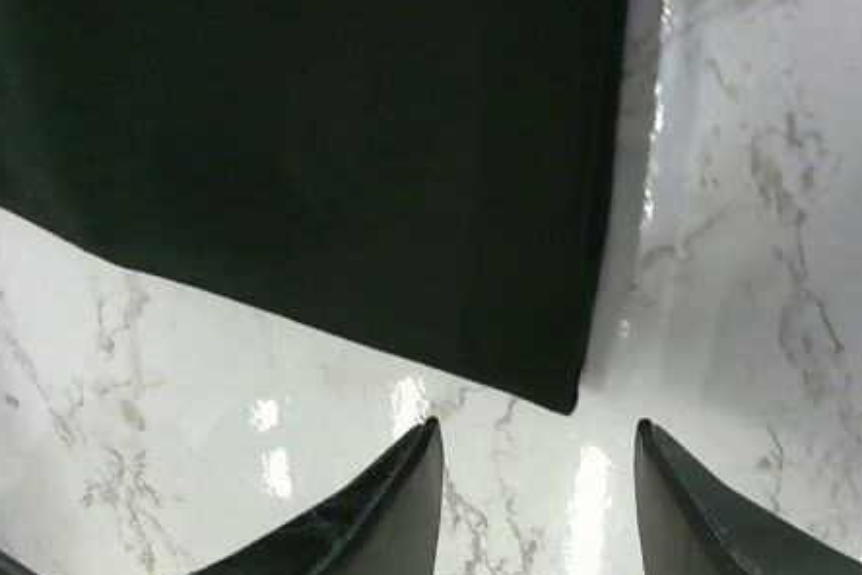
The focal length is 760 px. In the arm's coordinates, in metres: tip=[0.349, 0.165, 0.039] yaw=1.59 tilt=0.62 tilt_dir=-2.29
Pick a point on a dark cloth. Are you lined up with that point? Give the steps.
Dark cloth: pixel (313, 96)
Where the gripper would land if lowered straight down: (596, 380)
Offset right in the image: about -0.066 m
Offset up in the image: about 0.059 m
Image right, in the arm's axes = (cos(yaw), sin(yaw)) = (cos(1.59), sin(1.59)) = (-0.019, 1.000)
Image up, in the arm's axes = (-sin(yaw), cos(yaw)) = (-1.000, -0.019)
Move = offset right * image right + offset up * image up = -0.066 * (-0.019, 1.000) + 0.059 * (-1.000, -0.019) = (-0.058, -0.067) m
Target = tip + move = (0.349, 0.165) + (-0.058, -0.067) = (0.291, 0.098) m
Distance to move = sqrt((-0.058)^2 + (-0.067)^2) = 0.089 m
Lined up (within 0.02 m)? 0.089 >= 0.02, so no
